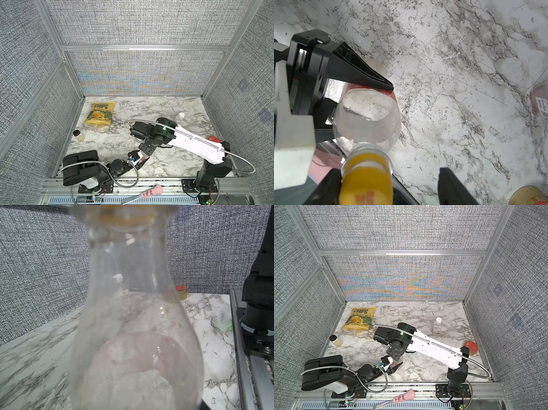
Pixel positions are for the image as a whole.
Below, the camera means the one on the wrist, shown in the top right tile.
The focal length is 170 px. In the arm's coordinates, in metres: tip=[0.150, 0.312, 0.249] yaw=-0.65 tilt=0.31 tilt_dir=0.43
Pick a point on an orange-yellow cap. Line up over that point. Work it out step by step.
Orange-yellow cap: pixel (366, 195)
Going straight down, the gripper lands at: (393, 180)
Error right in the picture ≈ -0.015 m
Error up in the picture ≈ 0.000 m
Picture right, in the arm's axes = (cos(yaw), sin(yaw)) = (cos(-0.65), sin(-0.65)) = (0.796, -0.605)
Picture up, in the arm's axes = (-sin(yaw), cos(yaw)) = (0.605, 0.796)
Move = error right · picture right + error up · picture up = -0.015 · (0.796, -0.605) + 0.000 · (0.605, 0.796) = (-0.012, 0.009) m
Target = tip + move = (0.150, 0.312) + (-0.012, 0.009) = (0.138, 0.321) m
Distance to move = √((-0.012)² + 0.009²) = 0.015 m
Already lined up (within 0.02 m)? 0.015 < 0.02, so yes
